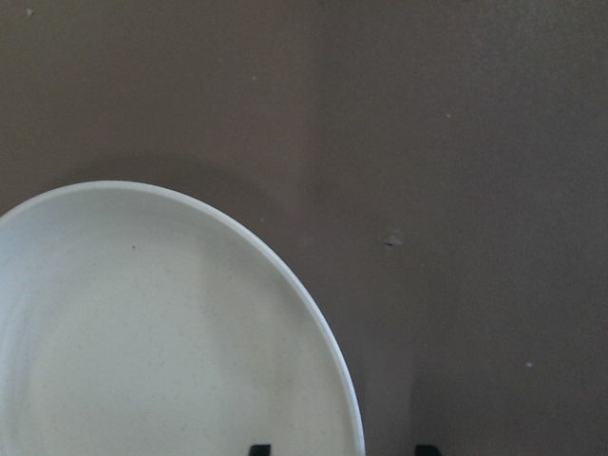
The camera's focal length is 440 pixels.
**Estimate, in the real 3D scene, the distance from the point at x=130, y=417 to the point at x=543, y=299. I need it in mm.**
About 180 millimeters.

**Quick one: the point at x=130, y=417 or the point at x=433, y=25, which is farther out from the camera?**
The point at x=130, y=417.

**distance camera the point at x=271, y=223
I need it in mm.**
About 182 millimeters.

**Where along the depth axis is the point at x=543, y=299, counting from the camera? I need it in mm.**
About 156 millimeters.

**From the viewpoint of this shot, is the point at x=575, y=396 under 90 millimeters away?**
No.

